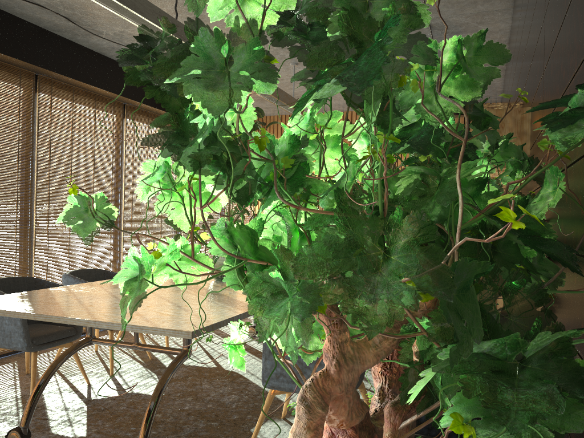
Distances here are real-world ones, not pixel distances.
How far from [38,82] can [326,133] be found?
18.7ft

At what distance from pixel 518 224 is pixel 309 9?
0.35 m

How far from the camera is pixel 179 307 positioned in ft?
10.7

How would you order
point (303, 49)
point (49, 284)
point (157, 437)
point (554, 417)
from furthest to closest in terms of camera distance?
1. point (49, 284)
2. point (157, 437)
3. point (303, 49)
4. point (554, 417)

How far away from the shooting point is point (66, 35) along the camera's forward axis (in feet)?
18.3

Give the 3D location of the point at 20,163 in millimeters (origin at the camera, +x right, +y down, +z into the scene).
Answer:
(-2921, -599, 5448)

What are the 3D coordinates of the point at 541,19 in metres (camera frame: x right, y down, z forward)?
(1.03, -0.82, 2.09)

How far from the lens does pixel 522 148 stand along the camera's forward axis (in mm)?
1069

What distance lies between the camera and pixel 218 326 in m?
2.81

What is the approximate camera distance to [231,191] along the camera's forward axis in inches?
23.3

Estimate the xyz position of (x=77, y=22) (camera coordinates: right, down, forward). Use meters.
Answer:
(-2.21, -2.02, 5.21)

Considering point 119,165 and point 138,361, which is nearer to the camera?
point 138,361

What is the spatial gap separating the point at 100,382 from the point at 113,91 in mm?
3651

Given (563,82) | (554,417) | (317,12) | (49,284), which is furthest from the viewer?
(49,284)

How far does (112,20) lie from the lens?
515cm

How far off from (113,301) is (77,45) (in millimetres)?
3747

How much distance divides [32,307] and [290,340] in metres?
3.14

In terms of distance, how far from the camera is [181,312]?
10.1ft

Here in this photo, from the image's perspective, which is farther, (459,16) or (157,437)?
(459,16)

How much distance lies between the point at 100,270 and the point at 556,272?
5304mm

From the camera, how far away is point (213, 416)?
385 centimetres

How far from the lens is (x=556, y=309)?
1.47 meters

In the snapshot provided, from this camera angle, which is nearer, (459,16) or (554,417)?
(554,417)
